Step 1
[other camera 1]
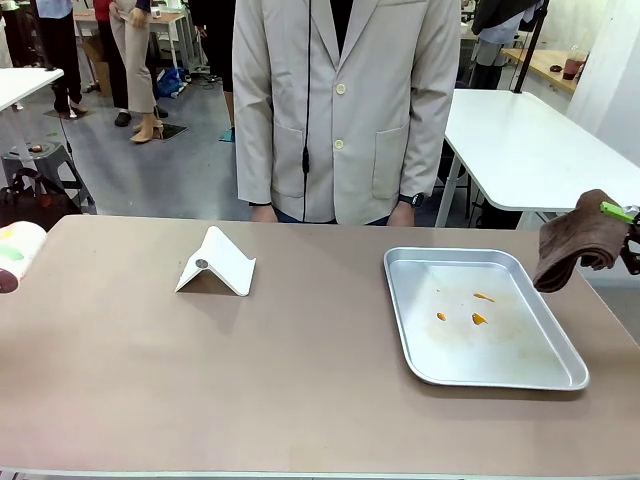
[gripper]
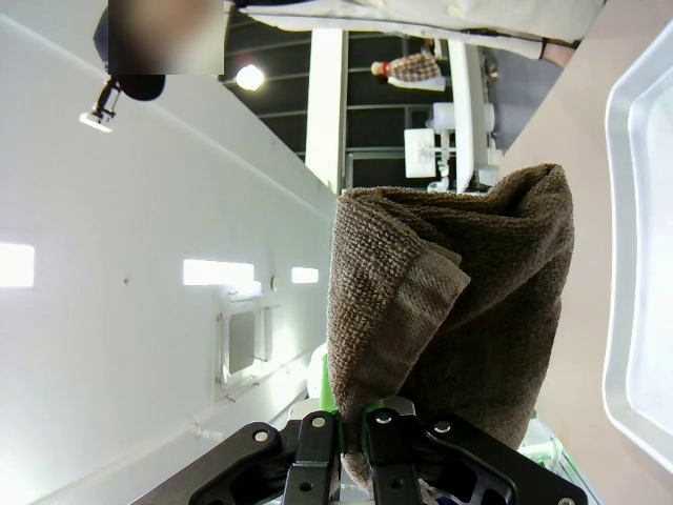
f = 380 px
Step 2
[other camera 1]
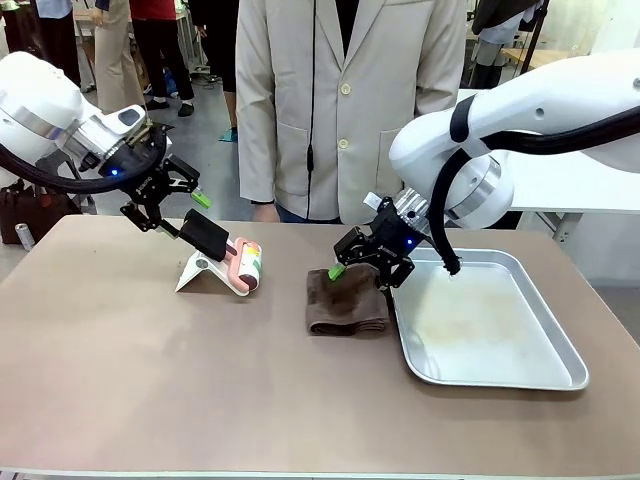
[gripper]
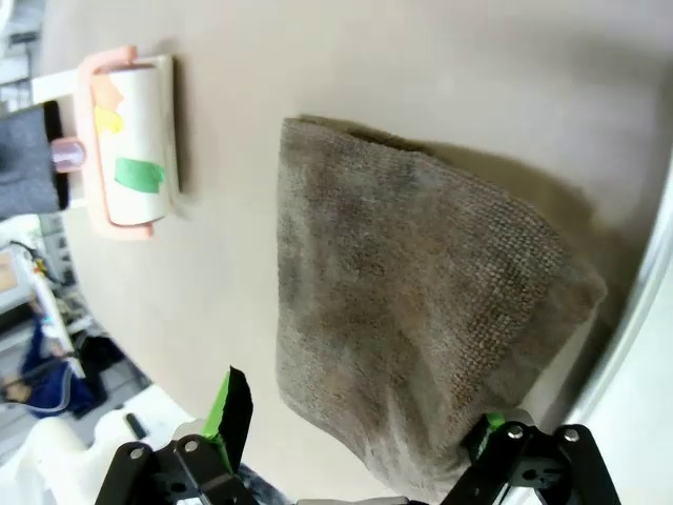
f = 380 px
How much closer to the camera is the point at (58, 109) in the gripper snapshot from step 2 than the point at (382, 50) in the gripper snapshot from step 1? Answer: 5.04 m
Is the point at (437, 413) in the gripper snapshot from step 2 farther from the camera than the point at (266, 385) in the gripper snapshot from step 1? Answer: no
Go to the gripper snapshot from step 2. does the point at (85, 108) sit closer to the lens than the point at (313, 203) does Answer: no
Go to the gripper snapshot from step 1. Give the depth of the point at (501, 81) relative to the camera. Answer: ~3.23 m
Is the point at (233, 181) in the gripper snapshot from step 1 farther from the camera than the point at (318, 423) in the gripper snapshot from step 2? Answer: yes
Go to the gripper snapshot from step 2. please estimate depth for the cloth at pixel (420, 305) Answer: ~0.14 m
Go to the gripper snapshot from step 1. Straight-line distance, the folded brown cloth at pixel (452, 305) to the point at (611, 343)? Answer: ~0.36 m
